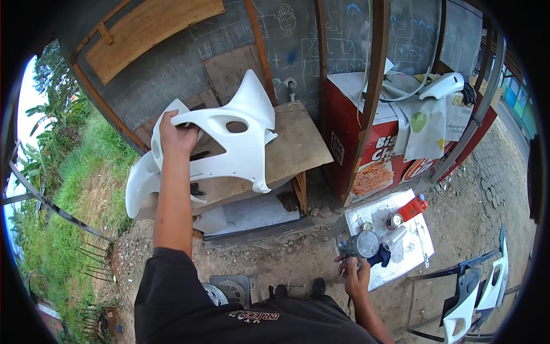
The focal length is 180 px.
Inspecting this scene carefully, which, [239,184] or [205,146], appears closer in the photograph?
[239,184]

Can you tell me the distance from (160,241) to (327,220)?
1.438m

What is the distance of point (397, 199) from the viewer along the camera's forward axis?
0.844m

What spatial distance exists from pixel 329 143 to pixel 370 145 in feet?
1.753

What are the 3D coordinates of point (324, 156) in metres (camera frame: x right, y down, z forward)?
(0.229, -0.103, 0.768)

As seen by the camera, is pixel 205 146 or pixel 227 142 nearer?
pixel 227 142

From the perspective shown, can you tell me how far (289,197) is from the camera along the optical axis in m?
1.508

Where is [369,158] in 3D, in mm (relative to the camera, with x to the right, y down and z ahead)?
(528, -114, 859)

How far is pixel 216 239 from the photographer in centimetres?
160.0

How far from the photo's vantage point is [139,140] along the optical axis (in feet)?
3.009

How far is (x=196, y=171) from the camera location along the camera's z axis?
0.463m

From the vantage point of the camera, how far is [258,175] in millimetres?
576

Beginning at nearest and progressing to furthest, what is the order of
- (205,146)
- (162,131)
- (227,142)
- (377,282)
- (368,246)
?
(368,246), (162,131), (227,142), (377,282), (205,146)

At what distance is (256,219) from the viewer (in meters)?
1.506

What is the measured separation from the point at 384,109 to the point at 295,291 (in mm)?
1486

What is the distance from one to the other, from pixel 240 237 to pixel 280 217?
434 mm

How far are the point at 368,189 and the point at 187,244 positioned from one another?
1250 mm

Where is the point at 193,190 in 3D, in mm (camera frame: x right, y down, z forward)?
(-435, 65, 896)

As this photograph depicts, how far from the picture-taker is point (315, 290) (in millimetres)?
1248

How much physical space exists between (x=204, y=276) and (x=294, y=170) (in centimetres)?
144.5

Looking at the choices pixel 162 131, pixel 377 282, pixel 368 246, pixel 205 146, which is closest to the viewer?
pixel 368 246

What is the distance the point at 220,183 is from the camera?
85.4 centimetres

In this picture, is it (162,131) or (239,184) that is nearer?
(162,131)
